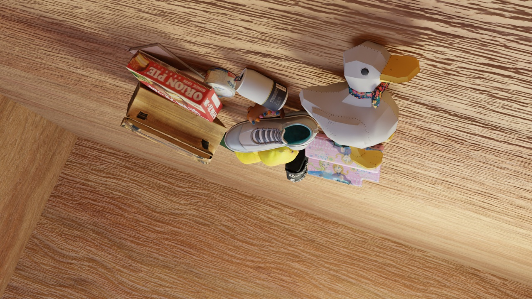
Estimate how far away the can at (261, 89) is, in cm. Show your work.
Endpoints: (235, 77), (285, 103)
Real size ≈ 13.0 cm
Apparent size = √((285 − 235)² + (103 − 77)²) = 56 px
Focal length ≈ 380 px
Distance from the camera = focal length × real size ÷ apparent size = 380 × 13.0 ÷ 56 = 88.2 cm
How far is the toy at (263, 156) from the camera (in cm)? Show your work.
Endpoints: (237, 158), (298, 151)
Real size ≈ 19.2 cm
Apparent size = √((298 − 237)² + (158 − 151)²) = 61 px
Distance from the camera = focal length × real size ÷ apparent size = 380 × 19.2 ÷ 61 = 119.6 cm
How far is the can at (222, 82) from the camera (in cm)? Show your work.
Endpoints: (203, 81), (235, 82)
Real size ≈ 8.1 cm
Apparent size = √((235 − 203)² + (82 − 81)²) = 32 px
Distance from the camera = focal length × real size ÷ apparent size = 380 × 8.1 ÷ 32 = 96.2 cm
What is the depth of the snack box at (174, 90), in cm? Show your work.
Endpoints: (130, 60), (221, 109)
Real size ≈ 26.7 cm
Apparent size = √((221 − 130)² + (109 − 60)²) = 103 px
Distance from the camera = focal length × real size ÷ apparent size = 380 × 26.7 ÷ 103 = 98.5 cm
